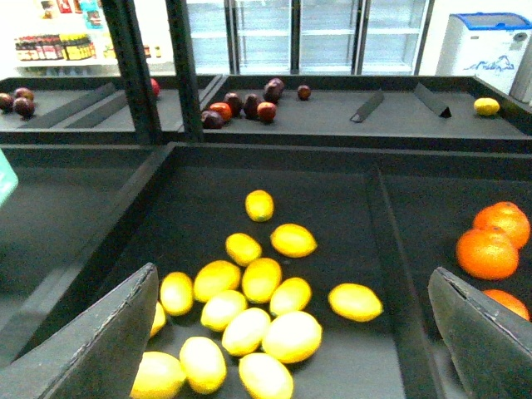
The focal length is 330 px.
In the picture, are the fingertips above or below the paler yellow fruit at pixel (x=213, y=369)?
Above
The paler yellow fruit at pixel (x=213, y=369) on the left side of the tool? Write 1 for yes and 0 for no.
1
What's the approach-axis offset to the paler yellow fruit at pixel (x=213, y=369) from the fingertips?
0.182 m
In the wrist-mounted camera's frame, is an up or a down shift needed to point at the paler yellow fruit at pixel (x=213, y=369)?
Down
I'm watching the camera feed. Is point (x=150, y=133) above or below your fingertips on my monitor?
Above
